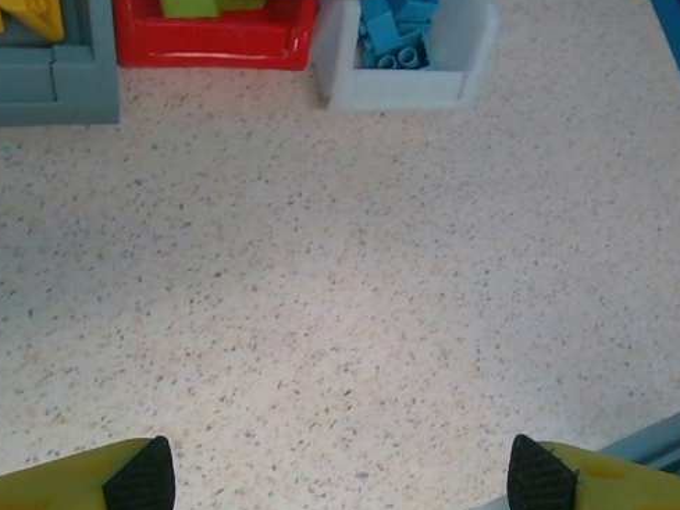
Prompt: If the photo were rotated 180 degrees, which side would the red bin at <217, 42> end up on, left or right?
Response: Right.

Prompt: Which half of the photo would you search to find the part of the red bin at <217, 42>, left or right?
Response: Left.

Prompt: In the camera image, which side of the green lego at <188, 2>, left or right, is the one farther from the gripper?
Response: Left.

